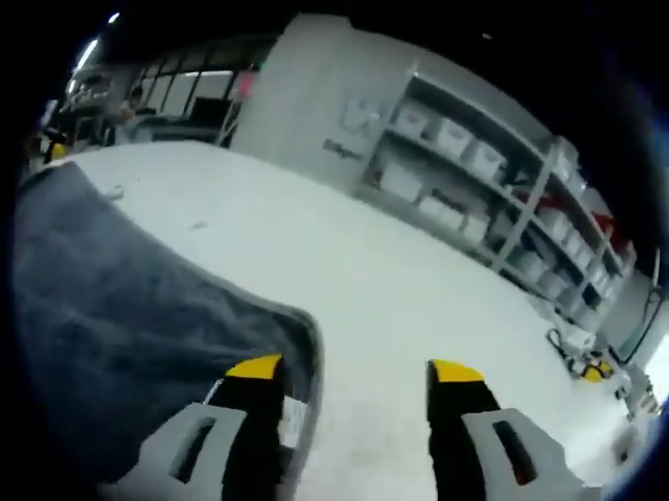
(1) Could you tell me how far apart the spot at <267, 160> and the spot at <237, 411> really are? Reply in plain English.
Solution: The vector from the spot at <267, 160> to the spot at <237, 411> has a length of 8.7 ft.
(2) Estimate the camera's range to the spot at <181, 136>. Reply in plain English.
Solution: The photo places the spot at <181, 136> at a depth of 5.0 ft.
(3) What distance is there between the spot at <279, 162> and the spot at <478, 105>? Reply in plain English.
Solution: The Euclidean distance from the spot at <279, 162> to the spot at <478, 105> measures 6.9 ft.
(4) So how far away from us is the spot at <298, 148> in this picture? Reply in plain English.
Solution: The distance from the camera to the spot at <298, 148> is 7.2 ft.
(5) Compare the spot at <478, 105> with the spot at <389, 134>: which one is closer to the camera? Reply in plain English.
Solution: For the spot at <478, 105> versus the spot at <389, 134>, closer to the camera is the spot at <478, 105>.
